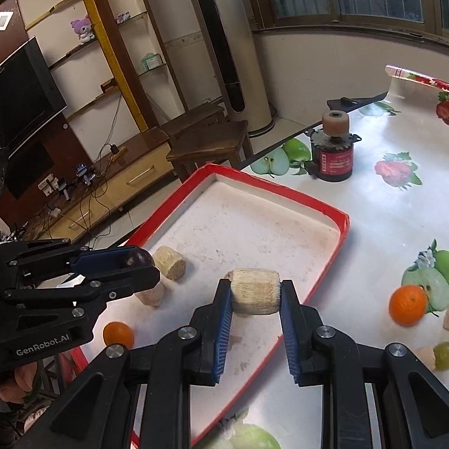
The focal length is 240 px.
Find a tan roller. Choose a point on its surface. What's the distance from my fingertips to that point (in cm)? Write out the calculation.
Where the fingertips would meet: pixel (255, 291), depth ≈ 12.9 cm
Tan roller: pixel (255, 288), depth ≈ 11.3 cm
Ahead = object depth − fingertip depth = 11.3 − 12.9 = -1.6 cm
Right of the fingertips ≈ 0.0 cm
Down from the fingertips ≈ -0.6 cm
Total distance = √(ahead² + right² + down²) = √((-1.6)² + 0.0² + (-0.6)²) = 1.7 cm
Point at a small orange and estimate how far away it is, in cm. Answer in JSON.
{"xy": [408, 302], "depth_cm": 16.4}
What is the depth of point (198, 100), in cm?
191.5
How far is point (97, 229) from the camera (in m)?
1.619
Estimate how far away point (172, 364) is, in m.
0.063
